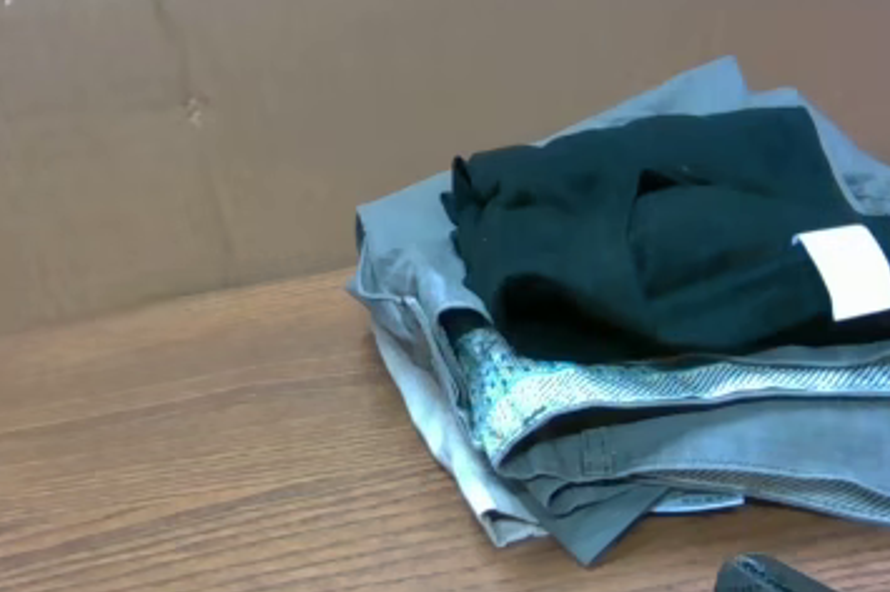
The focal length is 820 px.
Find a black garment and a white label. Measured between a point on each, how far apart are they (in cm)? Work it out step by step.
Black garment: at (628, 224), depth ≈ 33.2 cm
White label: at (846, 252), depth ≈ 30.2 cm
Difference across the image ≈ 7.2 cm
Depth difference = 33.2 - 30.2 = 3.0 cm
Total distance = √(difference across the image² + depth difference²) = √(7.2² + 3.0²) = 7.8 cm
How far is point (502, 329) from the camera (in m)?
0.315
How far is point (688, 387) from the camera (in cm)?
30.4
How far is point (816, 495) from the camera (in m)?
0.309
